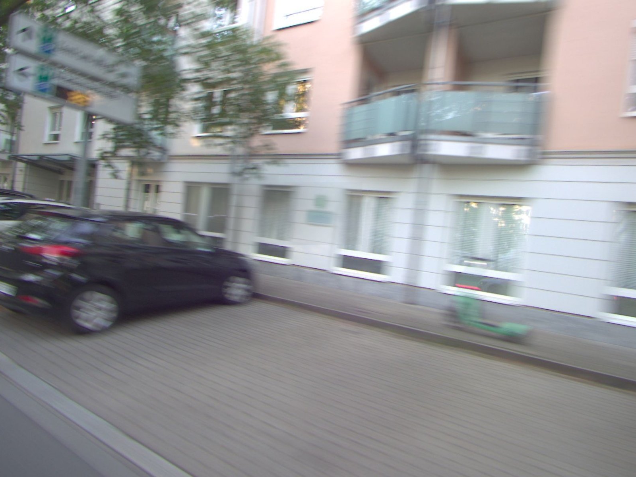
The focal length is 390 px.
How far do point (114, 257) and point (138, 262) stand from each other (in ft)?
1.08

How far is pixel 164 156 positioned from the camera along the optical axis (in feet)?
44.4

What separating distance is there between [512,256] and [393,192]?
2838 mm

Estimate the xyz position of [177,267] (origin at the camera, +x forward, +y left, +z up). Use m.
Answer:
(5.82, 2.05, -0.42)

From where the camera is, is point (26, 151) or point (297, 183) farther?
point (26, 151)

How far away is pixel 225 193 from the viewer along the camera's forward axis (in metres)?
11.9

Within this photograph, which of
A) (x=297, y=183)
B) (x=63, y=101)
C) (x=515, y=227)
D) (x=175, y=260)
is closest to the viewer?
(x=175, y=260)

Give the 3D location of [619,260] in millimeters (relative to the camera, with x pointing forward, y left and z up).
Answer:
(6560, -5231, -376)

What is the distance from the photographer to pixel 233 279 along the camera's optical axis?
6910 mm

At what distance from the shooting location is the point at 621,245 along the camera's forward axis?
6549mm

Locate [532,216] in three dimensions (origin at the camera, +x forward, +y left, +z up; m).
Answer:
(7.26, -4.07, 0.41)

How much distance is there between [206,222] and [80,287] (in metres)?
8.13

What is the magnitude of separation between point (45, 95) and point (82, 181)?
49.3 feet

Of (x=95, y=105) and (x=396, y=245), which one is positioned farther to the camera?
(x=396, y=245)

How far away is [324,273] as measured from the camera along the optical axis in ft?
31.9

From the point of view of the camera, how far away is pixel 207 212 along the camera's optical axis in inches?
498

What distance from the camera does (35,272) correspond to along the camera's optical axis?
4.50m

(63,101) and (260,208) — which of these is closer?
(63,101)

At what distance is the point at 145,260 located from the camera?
542 centimetres

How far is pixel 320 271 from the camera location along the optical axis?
9847mm

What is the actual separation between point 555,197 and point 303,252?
5788mm

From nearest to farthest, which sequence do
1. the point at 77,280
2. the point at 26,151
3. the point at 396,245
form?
1. the point at 77,280
2. the point at 396,245
3. the point at 26,151

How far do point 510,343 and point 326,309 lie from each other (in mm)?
3020
